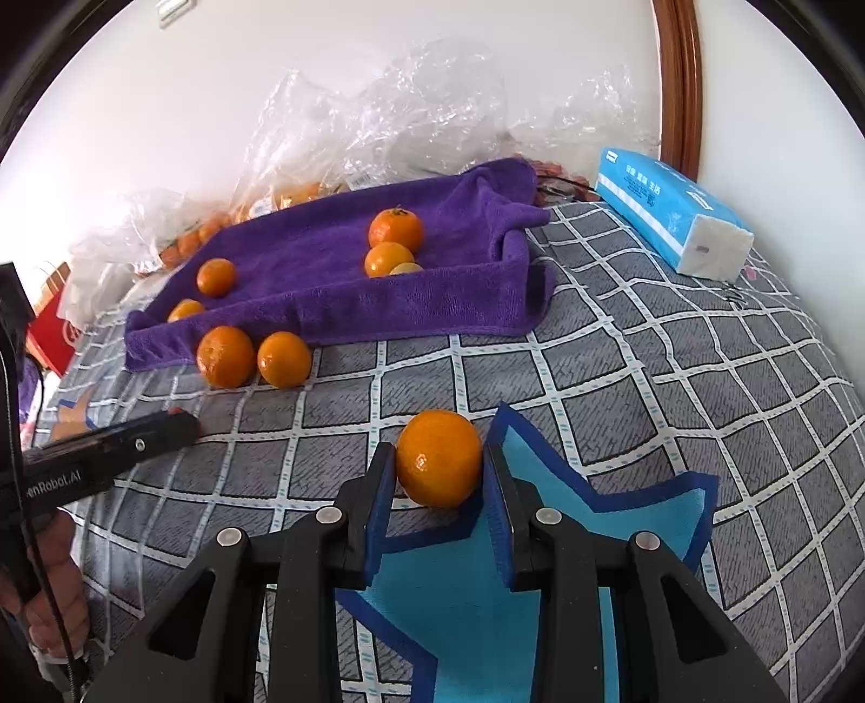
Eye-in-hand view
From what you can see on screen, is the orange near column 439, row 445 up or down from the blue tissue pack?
Down
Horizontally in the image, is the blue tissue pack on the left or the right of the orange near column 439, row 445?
Right
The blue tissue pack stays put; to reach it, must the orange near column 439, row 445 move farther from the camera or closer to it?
Farther
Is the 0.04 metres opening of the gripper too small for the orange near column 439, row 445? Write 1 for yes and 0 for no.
0
